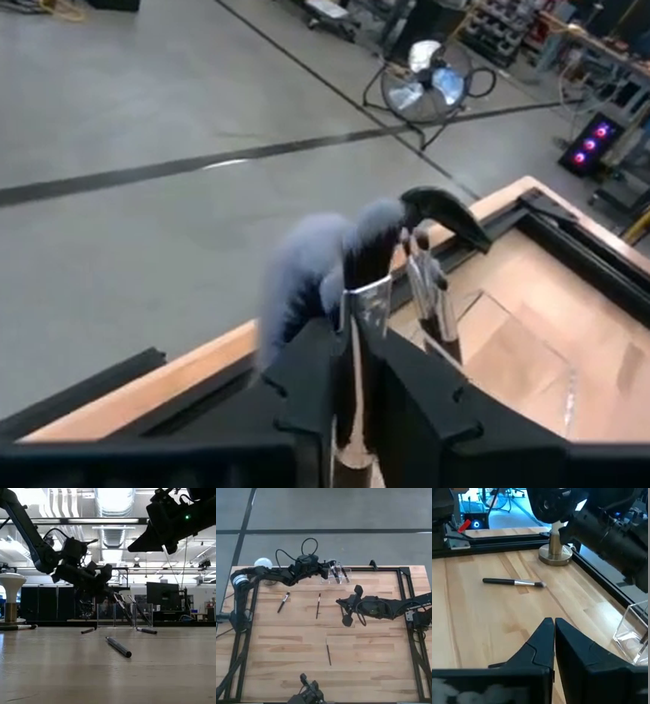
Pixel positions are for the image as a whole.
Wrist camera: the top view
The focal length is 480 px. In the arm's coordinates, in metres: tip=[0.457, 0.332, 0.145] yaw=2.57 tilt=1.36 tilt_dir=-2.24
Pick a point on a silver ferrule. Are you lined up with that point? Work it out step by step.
Silver ferrule: at (369, 304)
Going straight down, the gripper lands at: (355, 342)
Error right in the image ≈ -0.003 m
Error up in the image ≈ -0.001 m
Image right, in the arm's axes = (cos(yaw), sin(yaw)) = (cos(2.57), sin(2.57)) = (-0.841, 0.541)
Image up, in the arm's axes = (-sin(yaw), cos(yaw)) = (-0.541, -0.841)
Move = error right × image right + error up × image up = -0.003 × (-0.841, 0.541) + (-0.001) × (-0.541, -0.841) = (0.003, -0.001) m
Goal = tip + move = (0.457, 0.332) + (0.003, -0.001) = (0.460, 0.331) m
Distance to move = √(0.003² + (-0.001)²) = 0.003 m
Lined up (within 0.02 m)? 0.003 < 0.02, so yes
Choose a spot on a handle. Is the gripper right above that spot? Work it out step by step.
Handle: at (349, 464)
Going straight down, the gripper lands at: (355, 342)
Error right in the image ≈ 0.003 m
Error up in the image ≈ -0.022 m
Image right, in the arm's axes = (cos(yaw), sin(yaw)) = (cos(2.57), sin(2.57)) = (-0.841, 0.541)
Image up, in the arm's axes = (-sin(yaw), cos(yaw)) = (-0.541, -0.841)
Move = error right × image right + error up × image up = 0.003 × (-0.841, 0.541) + (-0.022) × (-0.541, -0.841) = (0.009, 0.020) m
Goal = tip + move = (0.457, 0.332) + (0.009, 0.020) = (0.466, 0.352) m
Distance to move = √(0.009² + 0.020²) = 0.022 m
Lined up (within 0.02 m)? 0.022 ≥ 0.02, so no
